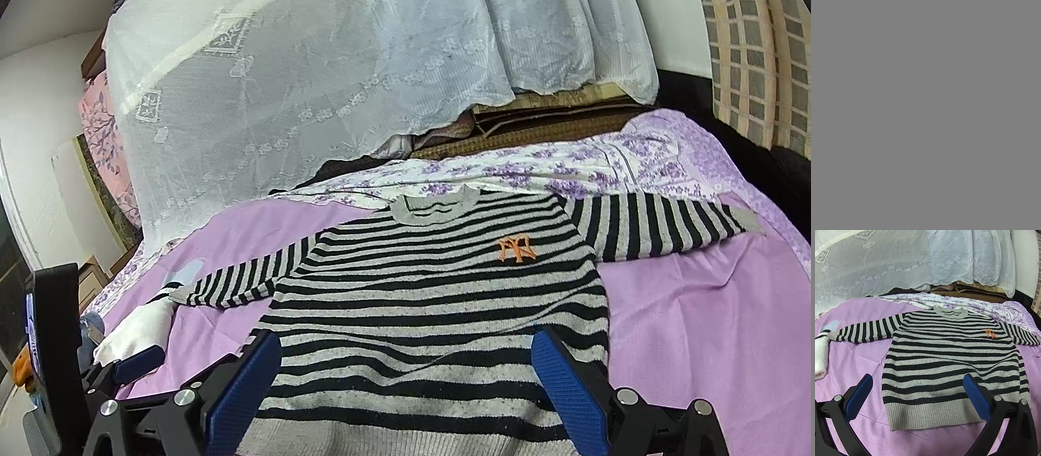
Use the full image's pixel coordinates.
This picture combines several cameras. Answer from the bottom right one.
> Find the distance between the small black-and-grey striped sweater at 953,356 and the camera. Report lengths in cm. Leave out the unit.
28.3
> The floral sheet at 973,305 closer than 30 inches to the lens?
yes
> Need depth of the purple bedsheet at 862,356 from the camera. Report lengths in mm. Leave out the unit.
282
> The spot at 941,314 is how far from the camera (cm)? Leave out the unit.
47.9
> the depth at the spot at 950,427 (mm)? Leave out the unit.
150
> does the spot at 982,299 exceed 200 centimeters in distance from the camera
no
